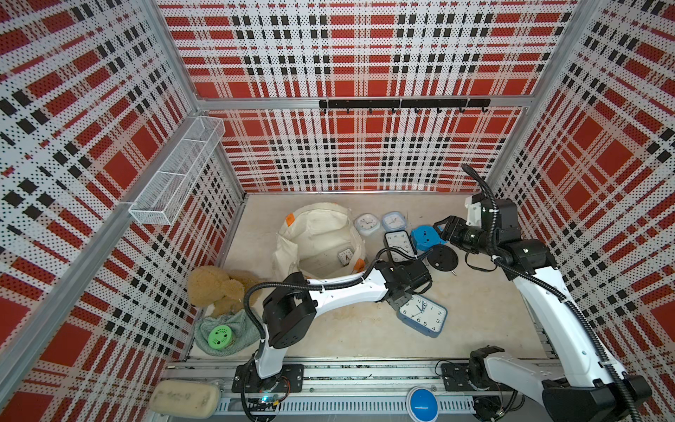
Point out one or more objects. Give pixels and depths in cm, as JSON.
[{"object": "aluminium base rail", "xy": [331, 387], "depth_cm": 74.0}, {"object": "blue round button", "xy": [421, 401], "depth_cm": 69.0}, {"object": "white wire mesh shelf", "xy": [160, 202], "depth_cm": 69.4}]
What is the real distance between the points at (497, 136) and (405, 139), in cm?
36.9
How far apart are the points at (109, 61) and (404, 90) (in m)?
0.813
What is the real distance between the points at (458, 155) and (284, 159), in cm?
76.3
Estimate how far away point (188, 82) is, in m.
0.845
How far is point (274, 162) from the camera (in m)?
1.142
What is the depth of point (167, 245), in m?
0.785
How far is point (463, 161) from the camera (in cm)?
114.8
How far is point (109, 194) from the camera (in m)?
0.601
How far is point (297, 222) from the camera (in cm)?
87.9
